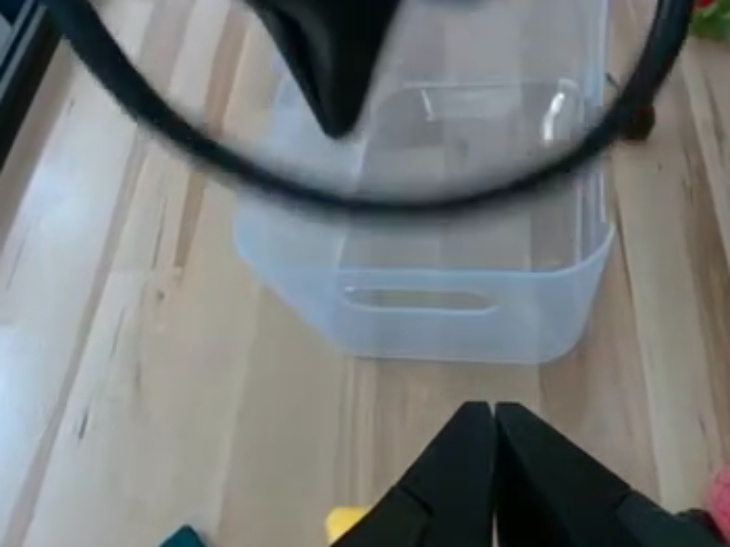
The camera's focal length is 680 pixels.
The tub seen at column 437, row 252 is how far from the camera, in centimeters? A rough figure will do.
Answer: 33cm from the camera.
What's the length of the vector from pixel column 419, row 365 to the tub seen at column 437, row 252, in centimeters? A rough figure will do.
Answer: approx 6cm
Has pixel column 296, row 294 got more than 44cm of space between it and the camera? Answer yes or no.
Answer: no
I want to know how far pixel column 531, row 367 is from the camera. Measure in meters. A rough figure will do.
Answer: Roughly 0.28m.
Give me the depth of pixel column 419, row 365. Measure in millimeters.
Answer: It's 300mm away.
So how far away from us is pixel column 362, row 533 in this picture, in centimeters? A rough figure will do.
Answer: I'd say 6cm.
